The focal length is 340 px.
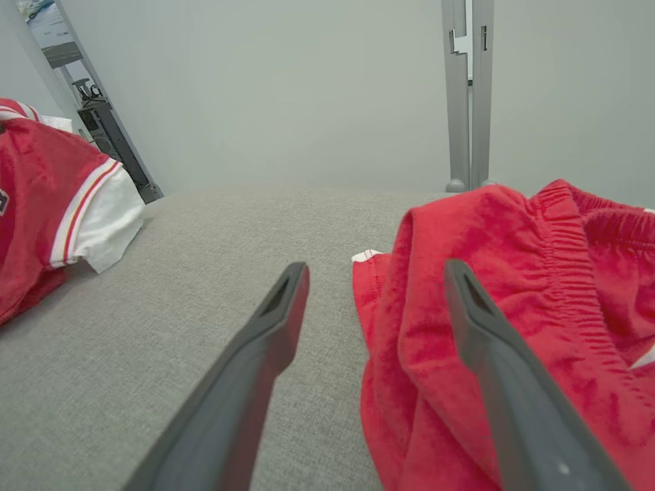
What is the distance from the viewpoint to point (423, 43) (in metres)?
0.55

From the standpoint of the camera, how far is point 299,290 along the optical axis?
0.328 feet

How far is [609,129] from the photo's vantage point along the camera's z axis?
46.8cm

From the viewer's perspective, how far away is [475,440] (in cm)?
8.1

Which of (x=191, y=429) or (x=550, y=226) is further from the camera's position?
(x=550, y=226)

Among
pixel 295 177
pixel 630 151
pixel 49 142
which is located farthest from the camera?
pixel 295 177

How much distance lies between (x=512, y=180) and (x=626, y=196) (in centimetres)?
18.1

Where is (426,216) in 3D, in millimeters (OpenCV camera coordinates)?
(37, -11, 123)

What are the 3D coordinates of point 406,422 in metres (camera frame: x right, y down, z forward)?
(0.028, 0.062, 0.115)

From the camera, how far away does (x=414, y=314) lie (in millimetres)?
106

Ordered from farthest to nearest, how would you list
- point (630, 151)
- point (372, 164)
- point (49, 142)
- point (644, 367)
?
point (372, 164), point (630, 151), point (49, 142), point (644, 367)

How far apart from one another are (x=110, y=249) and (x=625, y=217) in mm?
434

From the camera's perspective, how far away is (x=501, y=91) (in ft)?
1.71

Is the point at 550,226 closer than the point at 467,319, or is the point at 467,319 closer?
the point at 467,319

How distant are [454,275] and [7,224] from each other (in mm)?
420

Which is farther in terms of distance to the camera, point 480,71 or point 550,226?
point 480,71

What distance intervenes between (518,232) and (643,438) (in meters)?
0.07

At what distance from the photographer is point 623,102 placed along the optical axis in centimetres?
44.0

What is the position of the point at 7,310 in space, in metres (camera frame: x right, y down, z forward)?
(-0.292, 0.059, 0.326)

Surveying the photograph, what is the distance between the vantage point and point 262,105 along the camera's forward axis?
0.78 m

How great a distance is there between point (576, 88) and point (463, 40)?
7.44 inches

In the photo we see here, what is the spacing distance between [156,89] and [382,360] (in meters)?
1.04

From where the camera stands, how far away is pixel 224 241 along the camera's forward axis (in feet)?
1.17
